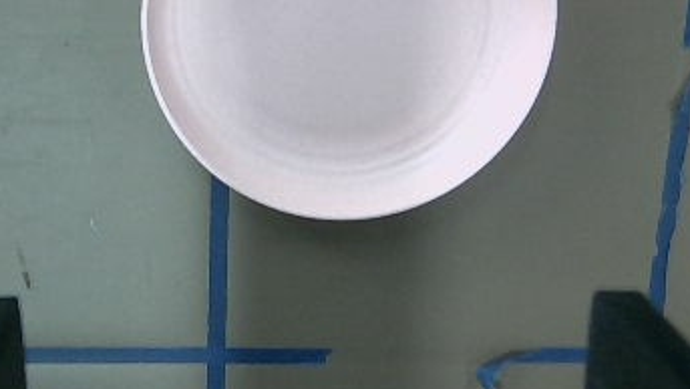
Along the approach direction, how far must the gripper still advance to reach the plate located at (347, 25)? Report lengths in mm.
318 mm.
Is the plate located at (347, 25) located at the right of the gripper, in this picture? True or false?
True.
